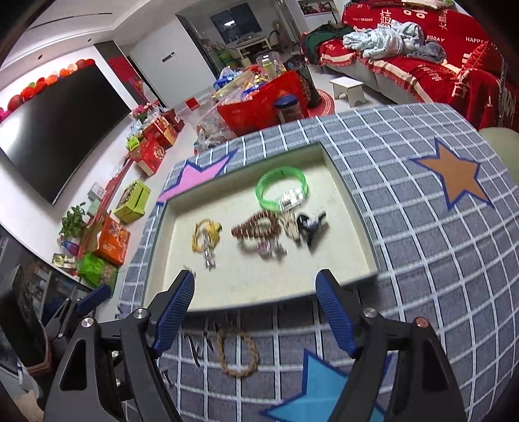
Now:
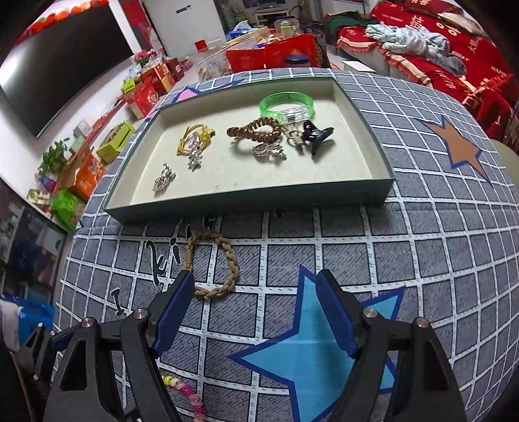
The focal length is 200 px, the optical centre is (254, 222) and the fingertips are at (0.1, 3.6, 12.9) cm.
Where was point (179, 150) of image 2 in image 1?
[193, 247]
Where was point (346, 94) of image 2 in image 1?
[335, 165]
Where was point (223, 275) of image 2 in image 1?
[247, 358]
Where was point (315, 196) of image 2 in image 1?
[313, 293]
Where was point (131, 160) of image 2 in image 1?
[153, 260]
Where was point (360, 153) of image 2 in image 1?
[352, 234]
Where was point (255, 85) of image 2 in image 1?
[249, 167]
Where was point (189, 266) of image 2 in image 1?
[222, 354]
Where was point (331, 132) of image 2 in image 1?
[324, 217]
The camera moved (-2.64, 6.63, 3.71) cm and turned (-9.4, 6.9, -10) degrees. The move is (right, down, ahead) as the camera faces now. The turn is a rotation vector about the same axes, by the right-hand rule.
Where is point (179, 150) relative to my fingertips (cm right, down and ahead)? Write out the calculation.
In image 1: (193, 247)
Lens distortion: too large to triangulate
Depth ≈ 23.7 cm
Right of the camera ≈ -9.8 cm
Down from the camera ≈ -9.4 cm
Offset = (right, down, depth) - fingertips = (-9.8, -9.4, 23.7) - (0.1, 3.6, 12.9) = (-9.9, -13.0, 10.8) cm
Would the fingertips close on that exact spot? no
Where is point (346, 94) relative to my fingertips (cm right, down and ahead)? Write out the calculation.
In image 1: (335, 165)
Lens distortion: too large to triangulate
Depth ≈ 19.2 cm
Right of the camera ≈ 11.4 cm
Down from the camera ≈ -15.8 cm
Offset = (right, down, depth) - fingertips = (11.4, -15.8, 19.2) - (0.1, 3.6, 12.9) = (11.3, -19.4, 6.3) cm
Would the fingertips close on that exact spot? no
